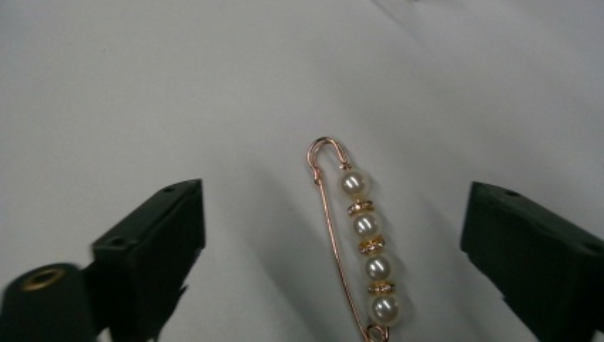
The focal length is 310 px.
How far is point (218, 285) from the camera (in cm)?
11.7
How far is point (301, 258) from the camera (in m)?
0.114
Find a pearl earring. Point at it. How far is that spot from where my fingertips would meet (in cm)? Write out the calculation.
Where the fingertips would meet: at (325, 194), depth: about 11.2 cm
Pearl earring: at (378, 267), depth: about 10.5 cm
Forward = object depth - fingertip depth = 10.5 - 11.2 = -0.7 cm
Right of the fingertips: about 1.7 cm
Down from the fingertips: about 2.4 cm
Total distance = sqrt(forward^2 + right^2 + down^2) = sqrt((-0.7)^2 + 1.7^2 + 2.4^2) = 3.0 cm
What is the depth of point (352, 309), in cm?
10.6
